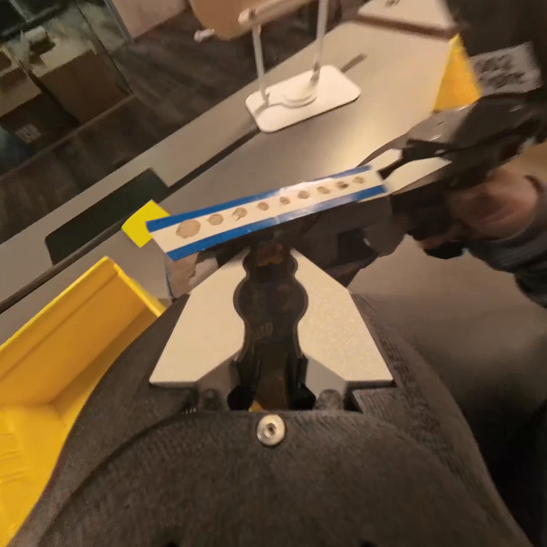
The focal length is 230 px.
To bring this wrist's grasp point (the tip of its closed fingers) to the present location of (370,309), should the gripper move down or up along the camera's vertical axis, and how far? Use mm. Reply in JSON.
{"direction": "down", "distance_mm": 29}

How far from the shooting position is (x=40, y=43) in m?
2.242

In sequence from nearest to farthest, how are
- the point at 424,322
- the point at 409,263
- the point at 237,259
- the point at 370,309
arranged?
the point at 370,309 → the point at 237,259 → the point at 424,322 → the point at 409,263

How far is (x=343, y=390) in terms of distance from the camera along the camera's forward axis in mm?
63

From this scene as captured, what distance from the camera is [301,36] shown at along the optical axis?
6.925ft

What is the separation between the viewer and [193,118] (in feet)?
6.010

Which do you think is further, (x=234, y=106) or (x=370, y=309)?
(x=234, y=106)

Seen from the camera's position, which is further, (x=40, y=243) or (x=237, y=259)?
(x=40, y=243)

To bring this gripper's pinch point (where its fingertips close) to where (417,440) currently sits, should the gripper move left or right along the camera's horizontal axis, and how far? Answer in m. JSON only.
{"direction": "right", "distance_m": 0.032}

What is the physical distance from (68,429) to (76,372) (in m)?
0.067

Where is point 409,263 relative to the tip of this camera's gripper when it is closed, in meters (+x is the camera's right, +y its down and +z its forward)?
(0.184, 0.002, 0.158)

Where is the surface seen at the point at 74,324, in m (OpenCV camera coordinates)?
(-0.242, 0.062, 0.279)

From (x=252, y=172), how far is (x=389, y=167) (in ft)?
1.048

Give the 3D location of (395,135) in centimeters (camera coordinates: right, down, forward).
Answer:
(22.4, -25.3, 42.0)

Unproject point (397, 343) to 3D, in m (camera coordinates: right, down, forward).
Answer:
(0.040, 0.023, 0.075)

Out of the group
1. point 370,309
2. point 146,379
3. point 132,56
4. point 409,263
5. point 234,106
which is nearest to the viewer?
point 146,379

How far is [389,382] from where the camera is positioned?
64 millimetres

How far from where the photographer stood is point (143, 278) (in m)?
0.375

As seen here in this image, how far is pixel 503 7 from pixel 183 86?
2703 mm

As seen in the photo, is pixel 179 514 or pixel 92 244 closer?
pixel 179 514

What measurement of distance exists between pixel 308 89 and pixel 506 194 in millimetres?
519

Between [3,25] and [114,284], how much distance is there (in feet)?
20.812

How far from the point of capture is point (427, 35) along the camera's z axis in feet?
1.786

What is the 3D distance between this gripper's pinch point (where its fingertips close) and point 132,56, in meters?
3.891

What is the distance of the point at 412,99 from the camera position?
456 millimetres

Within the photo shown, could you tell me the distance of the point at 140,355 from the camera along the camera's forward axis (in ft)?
0.231

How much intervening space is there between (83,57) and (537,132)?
2.932 m
